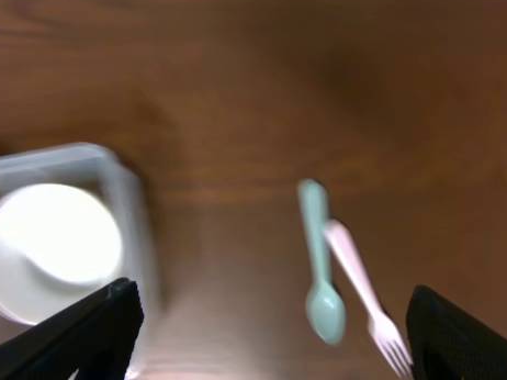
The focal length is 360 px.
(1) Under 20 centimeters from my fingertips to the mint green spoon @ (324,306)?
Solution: no
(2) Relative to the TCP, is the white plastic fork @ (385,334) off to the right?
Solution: yes
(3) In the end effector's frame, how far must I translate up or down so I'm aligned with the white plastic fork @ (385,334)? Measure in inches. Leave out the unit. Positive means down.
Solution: 8.8
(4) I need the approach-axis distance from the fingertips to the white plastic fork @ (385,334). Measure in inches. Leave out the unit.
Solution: 7.7
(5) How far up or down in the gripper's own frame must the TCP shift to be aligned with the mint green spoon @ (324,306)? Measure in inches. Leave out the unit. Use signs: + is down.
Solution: 7.7
